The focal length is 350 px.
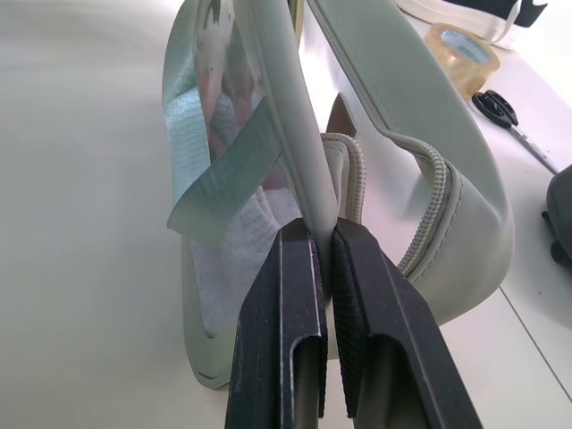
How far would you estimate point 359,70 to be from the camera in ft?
0.400

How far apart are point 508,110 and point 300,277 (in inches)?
20.66

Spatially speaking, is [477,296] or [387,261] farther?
[477,296]

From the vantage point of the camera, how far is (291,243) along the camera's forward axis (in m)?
0.075

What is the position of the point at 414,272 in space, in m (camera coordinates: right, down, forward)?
(0.035, 0.015, 0.093)

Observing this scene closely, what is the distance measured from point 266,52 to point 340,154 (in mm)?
33

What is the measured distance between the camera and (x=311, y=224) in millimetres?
82

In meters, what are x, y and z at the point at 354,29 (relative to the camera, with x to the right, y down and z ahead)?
(0.027, -0.067, 0.127)

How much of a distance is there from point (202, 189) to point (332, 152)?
0.071 metres

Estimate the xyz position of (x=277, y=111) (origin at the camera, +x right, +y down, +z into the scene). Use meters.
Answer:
(-0.001, -0.026, 0.088)

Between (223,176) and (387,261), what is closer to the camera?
(387,261)

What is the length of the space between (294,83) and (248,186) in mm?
49

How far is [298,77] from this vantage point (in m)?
0.089

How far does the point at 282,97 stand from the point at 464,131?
0.067 m

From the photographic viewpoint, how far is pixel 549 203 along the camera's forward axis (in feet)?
1.130

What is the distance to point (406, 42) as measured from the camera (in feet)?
0.419

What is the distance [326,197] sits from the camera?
0.272ft

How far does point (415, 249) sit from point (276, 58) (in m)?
0.061

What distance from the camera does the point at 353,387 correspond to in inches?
2.63

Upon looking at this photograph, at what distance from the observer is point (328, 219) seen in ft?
0.270

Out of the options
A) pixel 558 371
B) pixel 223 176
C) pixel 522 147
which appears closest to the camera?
pixel 223 176

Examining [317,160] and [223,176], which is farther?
[223,176]

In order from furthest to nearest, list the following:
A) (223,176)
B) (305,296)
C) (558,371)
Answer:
(558,371) → (223,176) → (305,296)
